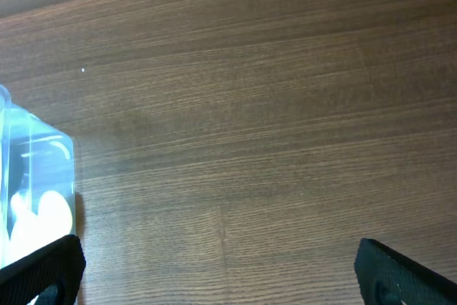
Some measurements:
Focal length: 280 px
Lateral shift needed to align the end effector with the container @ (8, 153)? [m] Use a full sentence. The left/right gap between the gripper fingers and the container measures 0.154 m left.
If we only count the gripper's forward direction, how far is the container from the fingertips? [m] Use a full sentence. The approach-axis offset between the TCP and the container is 0.110 m.
